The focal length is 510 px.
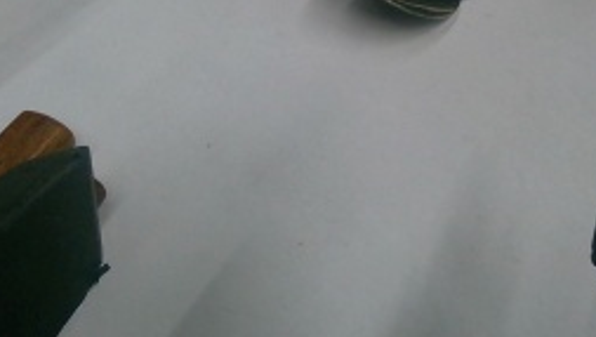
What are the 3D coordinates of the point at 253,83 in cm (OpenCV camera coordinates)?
(-1.4, -2.7, 16.4)

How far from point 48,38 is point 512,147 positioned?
0.508ft

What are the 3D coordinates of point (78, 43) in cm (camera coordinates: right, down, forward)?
(-7.3, -4.2, 16.8)

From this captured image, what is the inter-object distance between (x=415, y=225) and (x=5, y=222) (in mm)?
102

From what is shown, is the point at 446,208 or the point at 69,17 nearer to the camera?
the point at 446,208

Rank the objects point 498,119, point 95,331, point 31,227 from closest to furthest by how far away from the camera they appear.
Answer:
point 31,227 → point 95,331 → point 498,119

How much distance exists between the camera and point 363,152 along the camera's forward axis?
0.500ft

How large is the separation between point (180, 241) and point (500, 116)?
106 mm

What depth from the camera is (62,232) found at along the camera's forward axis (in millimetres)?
77

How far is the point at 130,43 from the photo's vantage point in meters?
0.170

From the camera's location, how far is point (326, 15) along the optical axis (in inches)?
7.22

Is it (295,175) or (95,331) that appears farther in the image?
(295,175)

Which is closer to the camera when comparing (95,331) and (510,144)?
(95,331)

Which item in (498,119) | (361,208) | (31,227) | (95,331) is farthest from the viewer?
(498,119)

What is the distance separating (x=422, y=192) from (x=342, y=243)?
0.095 feet

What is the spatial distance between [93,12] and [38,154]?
2.65 inches

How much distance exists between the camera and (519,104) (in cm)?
16.6

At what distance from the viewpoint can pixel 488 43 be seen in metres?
0.181

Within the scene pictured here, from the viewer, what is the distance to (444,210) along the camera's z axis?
5.66 inches

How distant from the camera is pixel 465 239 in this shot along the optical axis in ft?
0.458

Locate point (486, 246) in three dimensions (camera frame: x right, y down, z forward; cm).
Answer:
(5.1, 2.1, 13.9)

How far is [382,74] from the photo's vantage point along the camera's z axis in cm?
17.0

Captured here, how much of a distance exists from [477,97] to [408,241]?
0.194ft
